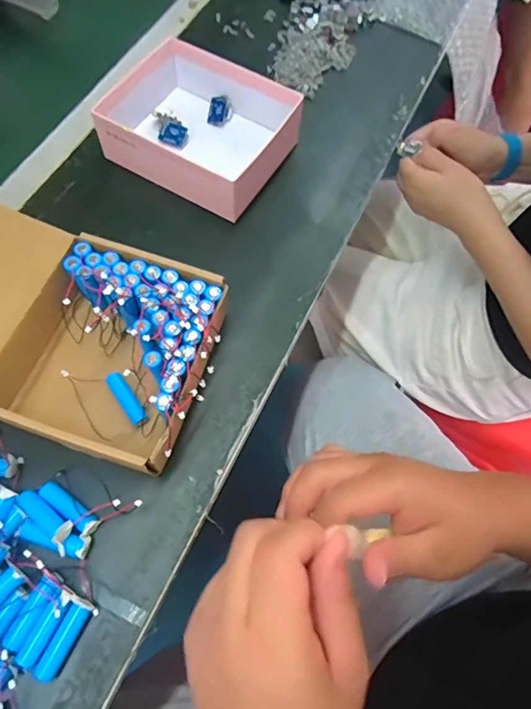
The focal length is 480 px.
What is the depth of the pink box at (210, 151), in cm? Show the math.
Edges: (114, 87), (278, 168)
True span ≈ 19.2 cm
Span in pixels = √((278 − 114)² + (168 − 87)²) = 183 px
Depth = focal length × true span ÷ span in pixels = 480 × 19.2 ÷ 183 = 50.4 cm
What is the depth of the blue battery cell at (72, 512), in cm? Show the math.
Edges: (45, 484), (94, 532)
True span ≈ 5.2 cm
Span in pixels = √((94 − 45)² + (532 − 484)²) = 69 px
Depth = focal length × true span ÷ span in pixels = 480 × 5.2 ÷ 69 = 36.2 cm
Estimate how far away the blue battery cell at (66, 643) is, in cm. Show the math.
Edges: (83, 606), (39, 681)
True span ≈ 5.9 cm
Span in pixels = √((83 − 39)² + (681 − 606)²) = 87 px
Depth = focal length × true span ÷ span in pixels = 480 × 5.9 ÷ 87 = 32.6 cm
